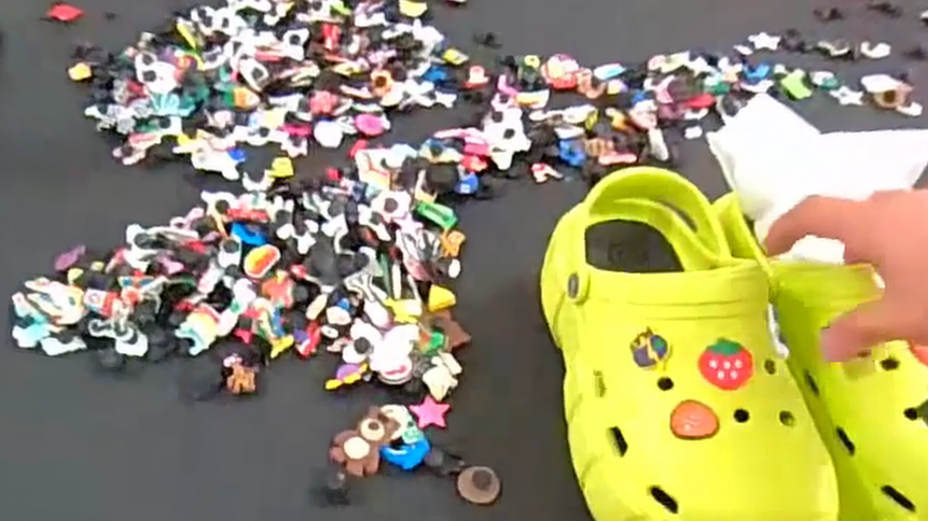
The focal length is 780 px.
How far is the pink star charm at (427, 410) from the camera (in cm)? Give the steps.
Opposite edges: (408, 409), (451, 409)
Real size ≈ 2.7 cm
Size in pixels = 451 - 408 = 43 px
Depth = focal length · real size / size in pixels = 780 · 2.7 / 43 = 49.0 cm
